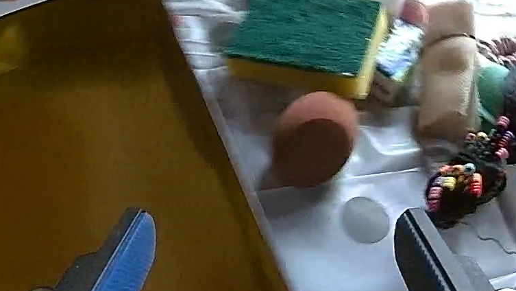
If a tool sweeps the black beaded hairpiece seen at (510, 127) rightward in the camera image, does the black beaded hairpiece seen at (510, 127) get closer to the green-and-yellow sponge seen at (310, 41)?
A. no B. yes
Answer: A. no
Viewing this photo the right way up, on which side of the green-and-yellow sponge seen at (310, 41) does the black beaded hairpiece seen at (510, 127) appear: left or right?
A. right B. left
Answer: A. right
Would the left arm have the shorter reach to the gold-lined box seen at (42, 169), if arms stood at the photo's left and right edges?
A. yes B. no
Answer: A. yes
